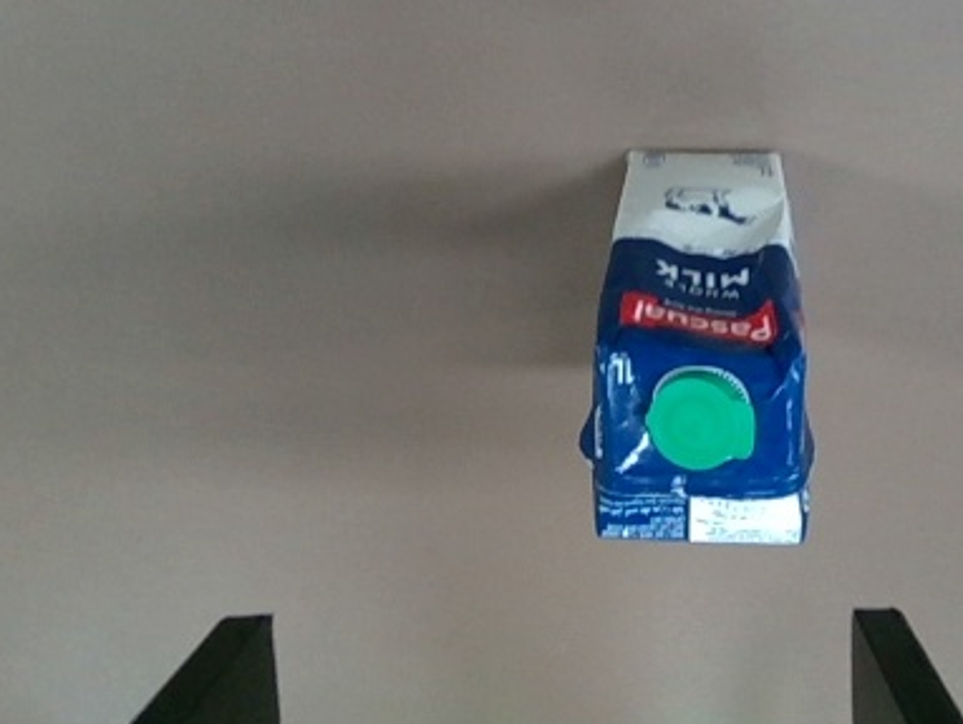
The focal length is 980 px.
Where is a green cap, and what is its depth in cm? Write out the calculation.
Location: (699, 420)
Edge pixels: (646, 420), (755, 420)
Size in pixels = 755 - 646 = 109 px
Real size ≈ 3.4 cm
Distance from the camera = focal length × real size / size in pixels = 980 × 3.4 / 109 = 30.6 cm
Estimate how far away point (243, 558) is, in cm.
59.8
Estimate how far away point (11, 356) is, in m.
0.550
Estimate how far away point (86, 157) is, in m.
0.500
